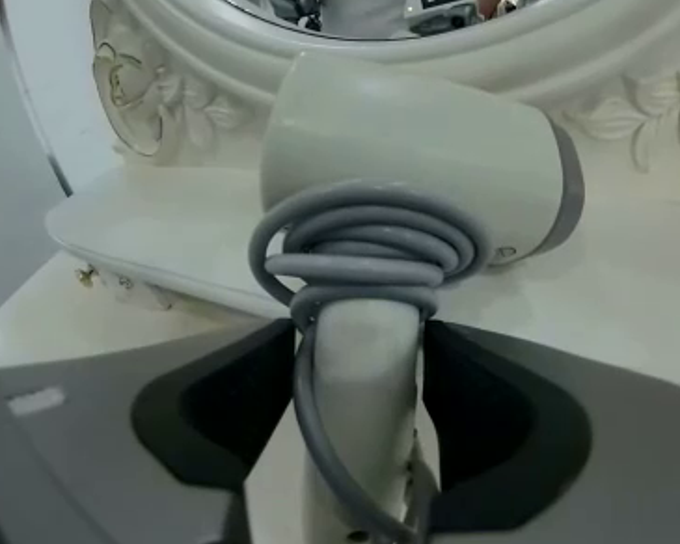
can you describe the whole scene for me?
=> a two-jawed gripper with dark pads is holding an off-white hair dryer by its handle, and the cord is coiled around it. behind it is a cream-coloured vanity with carved floral trim and a small drawer with a knob. the bottom of a mirror shows at the top, with some reflections in it.
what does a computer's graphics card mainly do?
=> it mainly does the work of drawing images and video for the screen.
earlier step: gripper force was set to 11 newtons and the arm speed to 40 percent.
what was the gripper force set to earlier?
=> it was set to 11 newtons.
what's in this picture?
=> a robot gripper is closed around the handle of a pale hair dryer with its cord wrapped around it, in front of an ornate white mirror frame.
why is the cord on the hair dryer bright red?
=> the cord isn't red, it's grey.
What's the range from the camera to pixel (166, 148) (centimeters)?
=> 25.3
depth of pixel (421, 198)
Use centimeters.
=> 8.1
What's the depth of the hair dryer at (408, 170) in this frame (centimeters)?
=> 8.2
